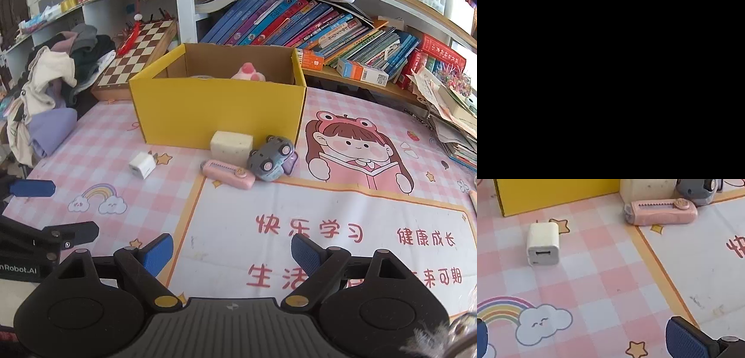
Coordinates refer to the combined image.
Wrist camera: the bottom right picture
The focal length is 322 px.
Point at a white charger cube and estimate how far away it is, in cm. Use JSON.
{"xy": [543, 244], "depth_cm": 26.2}
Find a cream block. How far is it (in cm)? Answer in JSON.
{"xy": [648, 180], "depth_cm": 30.6}
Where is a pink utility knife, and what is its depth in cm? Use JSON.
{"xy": [661, 212], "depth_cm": 30.3}
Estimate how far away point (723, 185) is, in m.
0.33
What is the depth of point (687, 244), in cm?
29.4
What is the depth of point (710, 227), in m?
0.31
